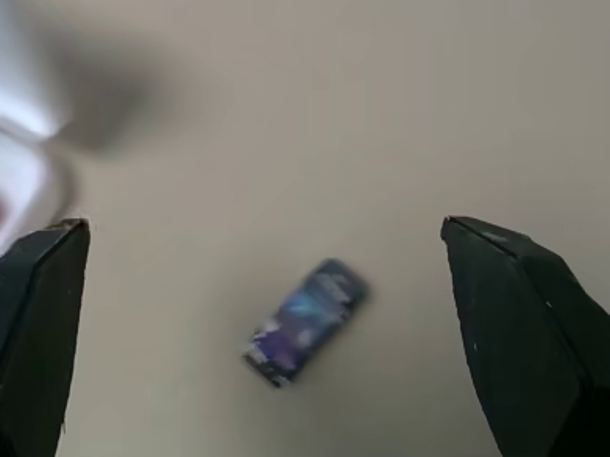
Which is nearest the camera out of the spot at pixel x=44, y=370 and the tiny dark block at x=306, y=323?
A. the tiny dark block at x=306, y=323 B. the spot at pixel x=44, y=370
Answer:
B.
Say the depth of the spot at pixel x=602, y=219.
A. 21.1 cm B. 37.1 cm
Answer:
A.
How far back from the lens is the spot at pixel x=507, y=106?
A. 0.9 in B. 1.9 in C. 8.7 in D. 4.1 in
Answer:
C.
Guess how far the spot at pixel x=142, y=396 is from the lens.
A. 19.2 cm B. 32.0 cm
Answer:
A.
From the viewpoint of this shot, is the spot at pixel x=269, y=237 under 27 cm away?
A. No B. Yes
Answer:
B.
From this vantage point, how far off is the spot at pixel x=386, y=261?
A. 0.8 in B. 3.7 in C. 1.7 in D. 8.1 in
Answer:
D.
